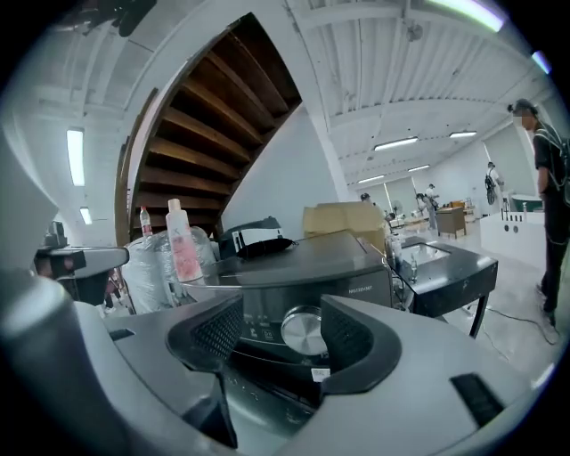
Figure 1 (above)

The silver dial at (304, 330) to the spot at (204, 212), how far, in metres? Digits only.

2.075

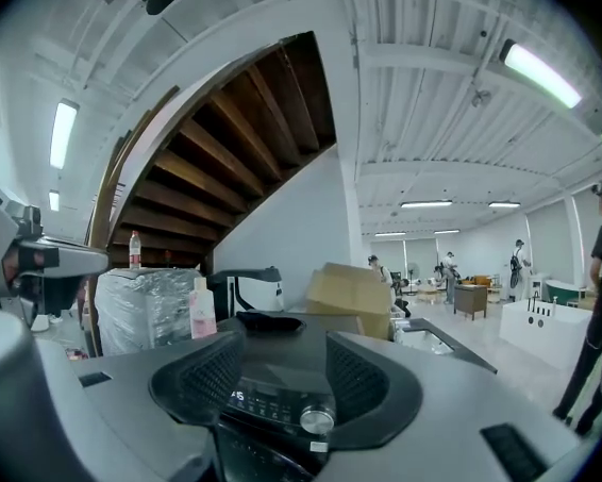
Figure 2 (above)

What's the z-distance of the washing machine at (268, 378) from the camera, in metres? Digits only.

0.270

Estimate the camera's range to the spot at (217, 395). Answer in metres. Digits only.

0.055

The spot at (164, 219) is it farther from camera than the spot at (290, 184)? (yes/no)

No

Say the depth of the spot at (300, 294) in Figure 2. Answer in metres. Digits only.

1.685

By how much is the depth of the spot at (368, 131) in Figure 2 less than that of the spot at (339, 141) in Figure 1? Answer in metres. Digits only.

0.936

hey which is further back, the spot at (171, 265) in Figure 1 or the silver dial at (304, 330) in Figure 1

spot at (171, 265) in Figure 1

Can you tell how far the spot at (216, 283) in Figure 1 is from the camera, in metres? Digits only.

0.165

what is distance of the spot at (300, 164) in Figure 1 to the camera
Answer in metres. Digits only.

1.547

